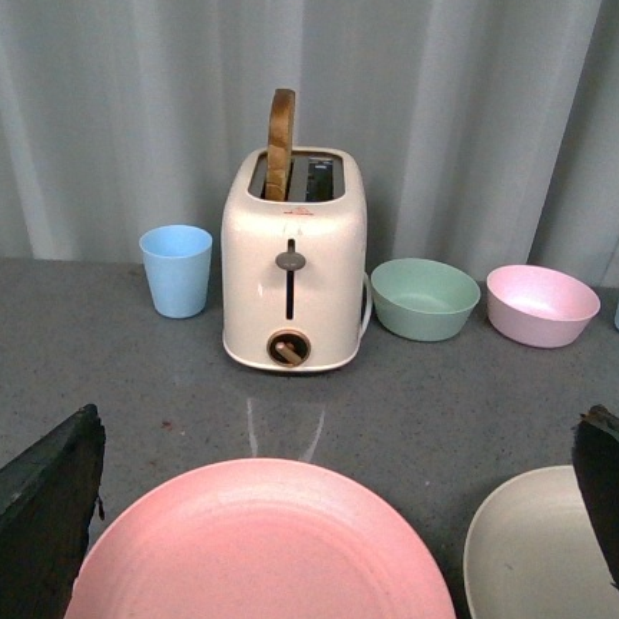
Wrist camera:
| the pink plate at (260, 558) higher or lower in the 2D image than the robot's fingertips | lower |
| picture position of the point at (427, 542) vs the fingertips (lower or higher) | lower |
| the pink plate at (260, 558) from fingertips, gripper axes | 1.0 in to the left, 10.9 in down, 6.9 in forward |
